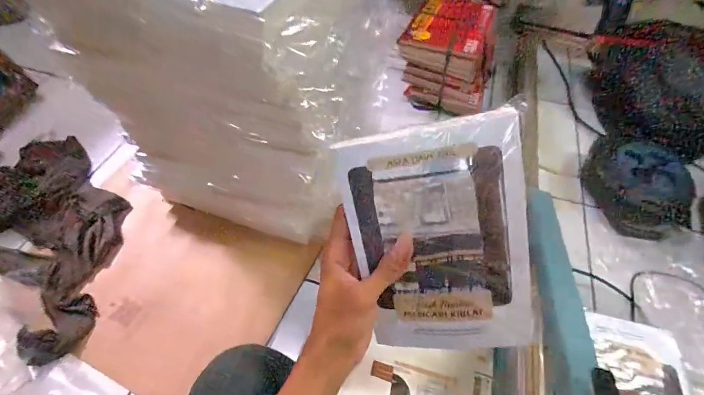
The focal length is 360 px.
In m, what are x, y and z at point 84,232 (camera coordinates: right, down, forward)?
(-0.422, 0.055, 0.572)

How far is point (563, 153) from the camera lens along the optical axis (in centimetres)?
76.8

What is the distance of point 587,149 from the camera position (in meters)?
0.76

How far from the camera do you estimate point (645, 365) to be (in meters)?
0.43

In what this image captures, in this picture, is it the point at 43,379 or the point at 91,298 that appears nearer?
the point at 43,379

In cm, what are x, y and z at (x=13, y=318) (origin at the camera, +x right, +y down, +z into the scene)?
(-46.9, 16.8, 50.4)

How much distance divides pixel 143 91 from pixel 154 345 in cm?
36.6

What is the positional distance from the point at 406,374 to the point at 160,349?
14.31 inches

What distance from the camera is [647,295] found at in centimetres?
56.2

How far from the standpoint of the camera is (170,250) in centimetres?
59.8

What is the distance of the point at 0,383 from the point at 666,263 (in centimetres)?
98.3

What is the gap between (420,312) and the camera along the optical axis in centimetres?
32.0

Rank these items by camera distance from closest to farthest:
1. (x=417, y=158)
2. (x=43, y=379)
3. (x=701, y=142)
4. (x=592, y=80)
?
(x=417, y=158) → (x=43, y=379) → (x=701, y=142) → (x=592, y=80)

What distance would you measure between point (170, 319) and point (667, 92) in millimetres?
1039

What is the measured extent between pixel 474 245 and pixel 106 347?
522 millimetres

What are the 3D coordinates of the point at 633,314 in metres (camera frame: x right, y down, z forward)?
(0.420, 0.174, 0.543)

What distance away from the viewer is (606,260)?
612 millimetres

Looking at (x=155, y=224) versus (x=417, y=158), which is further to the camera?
(x=155, y=224)

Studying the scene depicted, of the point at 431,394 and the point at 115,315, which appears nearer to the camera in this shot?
the point at 431,394

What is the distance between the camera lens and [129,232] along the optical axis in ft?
1.99

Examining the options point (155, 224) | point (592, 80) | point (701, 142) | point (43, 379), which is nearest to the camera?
point (43, 379)

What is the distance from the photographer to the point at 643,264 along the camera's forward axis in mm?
605

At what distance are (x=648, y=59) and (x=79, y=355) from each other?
117.1 centimetres
